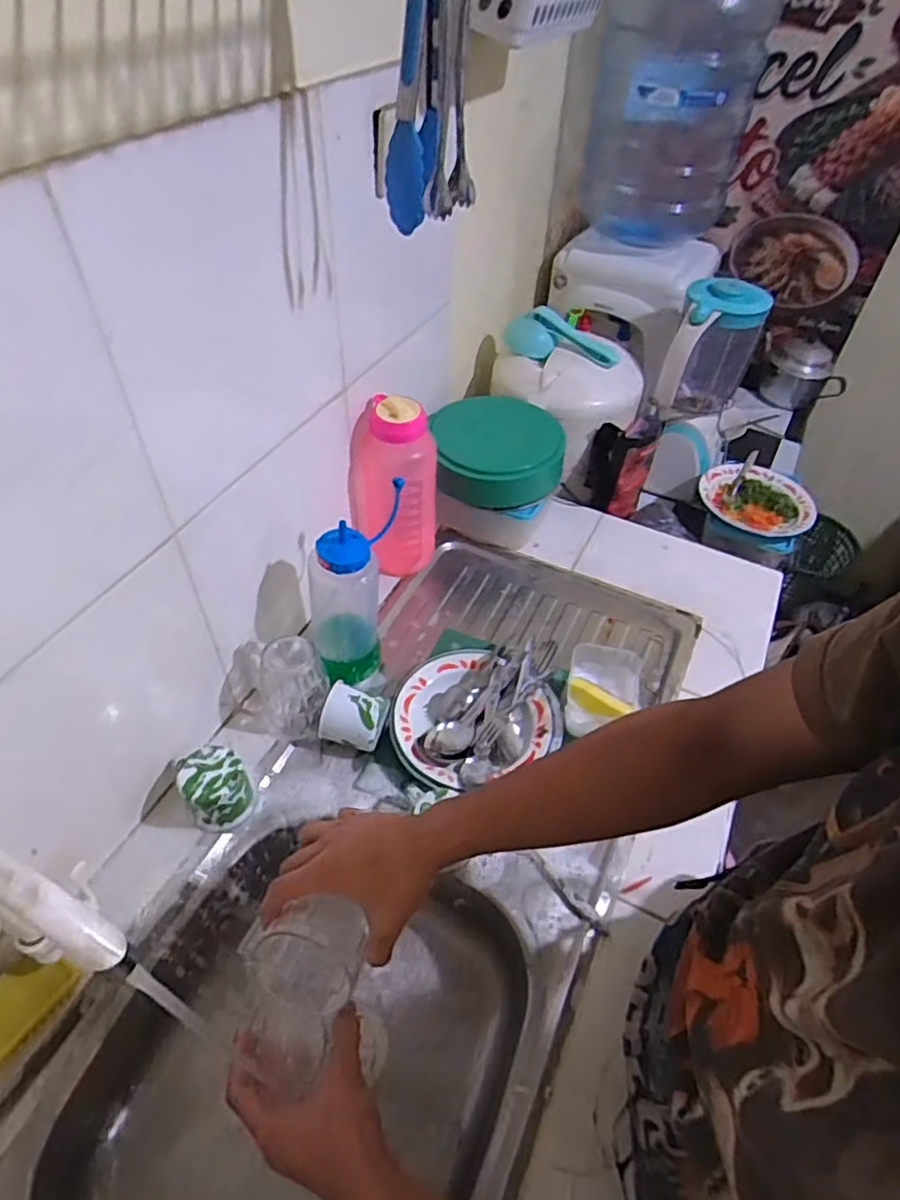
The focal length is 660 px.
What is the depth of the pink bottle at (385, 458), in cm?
93.9
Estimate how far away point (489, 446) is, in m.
0.991
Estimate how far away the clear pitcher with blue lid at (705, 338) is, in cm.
112.1
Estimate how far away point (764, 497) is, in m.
1.163
